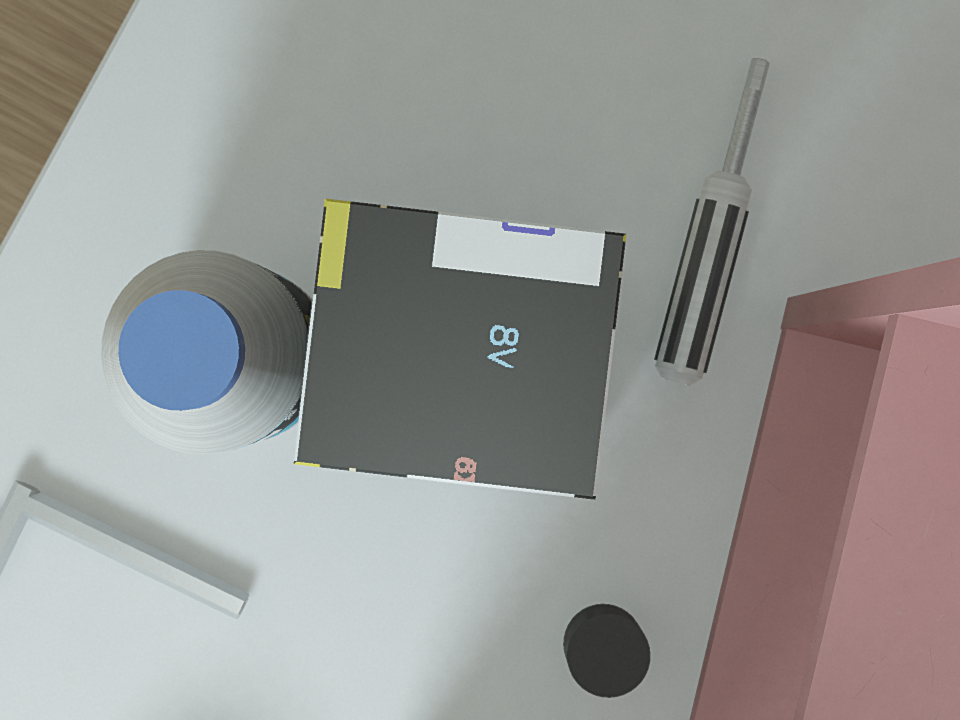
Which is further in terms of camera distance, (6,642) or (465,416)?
(6,642)

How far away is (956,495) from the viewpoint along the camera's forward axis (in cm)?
42.9

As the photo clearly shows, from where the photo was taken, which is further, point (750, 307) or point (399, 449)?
point (750, 307)

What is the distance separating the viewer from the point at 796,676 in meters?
0.584

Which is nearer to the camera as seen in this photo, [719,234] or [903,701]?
[903,701]

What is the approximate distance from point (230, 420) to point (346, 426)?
0.112 feet

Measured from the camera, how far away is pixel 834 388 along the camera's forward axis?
1.919ft

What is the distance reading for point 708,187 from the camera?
1.912 feet

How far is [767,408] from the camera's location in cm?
58.6

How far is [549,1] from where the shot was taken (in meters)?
0.596

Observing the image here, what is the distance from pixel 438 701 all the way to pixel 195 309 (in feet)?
0.627

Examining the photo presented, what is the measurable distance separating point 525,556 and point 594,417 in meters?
0.131

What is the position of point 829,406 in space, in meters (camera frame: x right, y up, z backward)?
(0.111, -0.015, -0.585)

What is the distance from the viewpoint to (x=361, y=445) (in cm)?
47.4

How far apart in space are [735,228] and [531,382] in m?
0.135

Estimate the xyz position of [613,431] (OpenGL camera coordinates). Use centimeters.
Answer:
(4.3, -2.3, -59.5)

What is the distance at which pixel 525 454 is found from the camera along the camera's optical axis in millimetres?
474

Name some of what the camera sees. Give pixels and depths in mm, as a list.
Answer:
- bottle (207, 352): 460 mm
- hex key (113, 547): 587 mm
